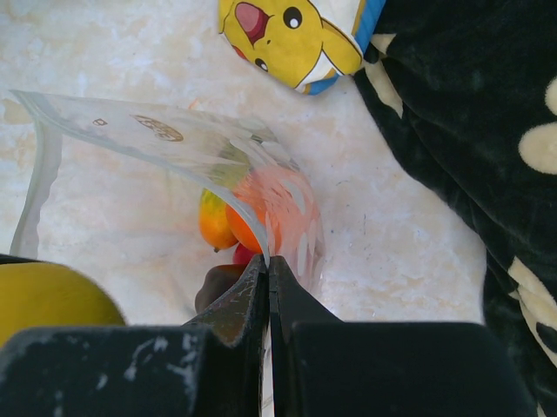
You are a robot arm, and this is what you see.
Seen from the camera, of pixel column 481, row 322 and pixel column 429, row 15 the further one is pixel column 481, row 322.
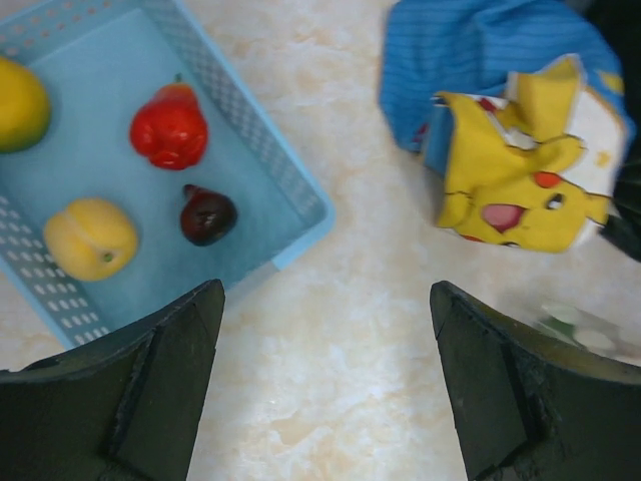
Seen from the camera, of pixel column 94, row 267 and pixel column 486, row 214 the further one is pixel column 486, row 214.
